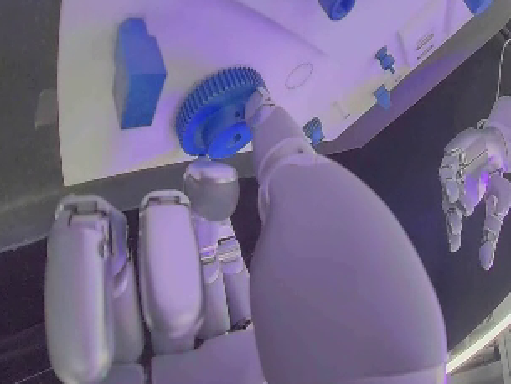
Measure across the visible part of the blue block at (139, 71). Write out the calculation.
Actual size ≈ 3.1 cm
Endpoints: (137, 127), (141, 20)
Apparent size = sqrt((141 - 137)^2 + (127 - 20)^2) = 107 px
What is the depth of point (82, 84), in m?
0.068
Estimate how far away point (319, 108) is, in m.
0.242
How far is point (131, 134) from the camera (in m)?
0.112
